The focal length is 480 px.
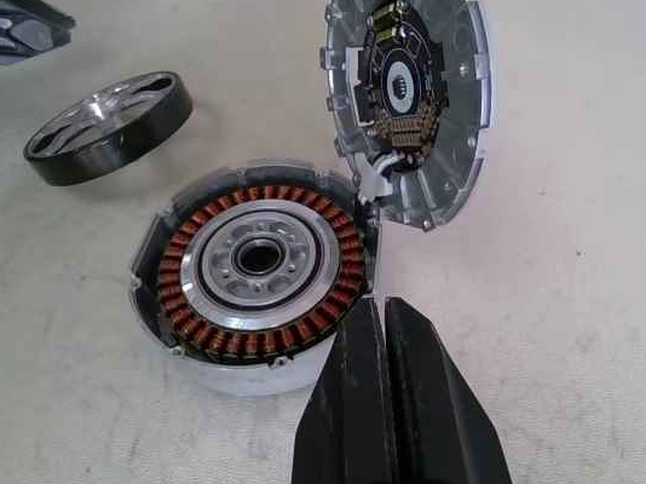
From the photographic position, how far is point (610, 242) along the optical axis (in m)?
0.192

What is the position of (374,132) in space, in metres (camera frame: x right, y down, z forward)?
(0.018, -0.038, 0.164)

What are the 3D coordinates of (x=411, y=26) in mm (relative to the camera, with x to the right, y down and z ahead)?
(25, -60, 131)

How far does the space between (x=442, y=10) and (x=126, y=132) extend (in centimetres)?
14.5

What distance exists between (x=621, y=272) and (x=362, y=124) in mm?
117

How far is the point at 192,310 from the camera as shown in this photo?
16.1cm

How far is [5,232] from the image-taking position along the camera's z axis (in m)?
0.223

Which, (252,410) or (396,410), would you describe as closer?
(396,410)

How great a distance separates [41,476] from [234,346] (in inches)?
3.06

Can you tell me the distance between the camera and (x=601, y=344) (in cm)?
16.7

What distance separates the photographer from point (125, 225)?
0.723 feet

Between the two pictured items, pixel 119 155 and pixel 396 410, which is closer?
pixel 396 410

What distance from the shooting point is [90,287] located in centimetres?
20.0

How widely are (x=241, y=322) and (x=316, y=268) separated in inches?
1.24

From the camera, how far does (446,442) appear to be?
2.47 inches

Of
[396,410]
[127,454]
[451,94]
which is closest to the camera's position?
[396,410]

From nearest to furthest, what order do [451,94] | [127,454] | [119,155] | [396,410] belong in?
[396,410] < [451,94] < [127,454] < [119,155]

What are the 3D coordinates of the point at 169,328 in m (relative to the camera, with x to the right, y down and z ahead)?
(-0.052, 0.029, 0.161)

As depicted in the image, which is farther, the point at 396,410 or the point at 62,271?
the point at 62,271

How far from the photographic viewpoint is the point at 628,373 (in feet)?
0.526

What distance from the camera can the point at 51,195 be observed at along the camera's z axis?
23.7cm

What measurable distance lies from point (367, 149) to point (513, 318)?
3.26 inches
